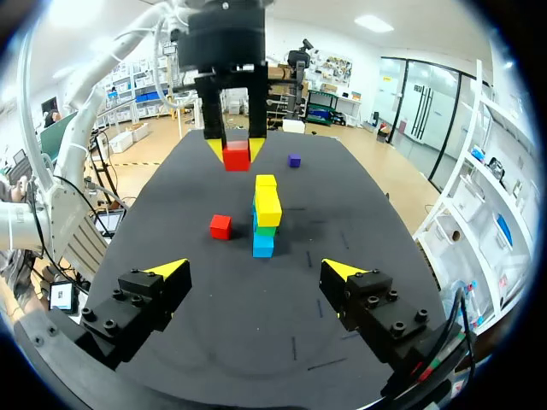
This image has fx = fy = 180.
the point at column 261, row 100 or the point at column 164, row 185 nearer camera ... point at column 261, row 100
depth at the point at column 341, row 69 (meters) ... 3.5
distance from the point at column 164, row 185 to the point at column 278, row 103 (meters) ... 3.6
camera range to the point at column 312, row 220 (meters) ... 0.4
3D distance between the point at column 341, row 69 and the point at column 172, row 73 (meters) ... 4.1
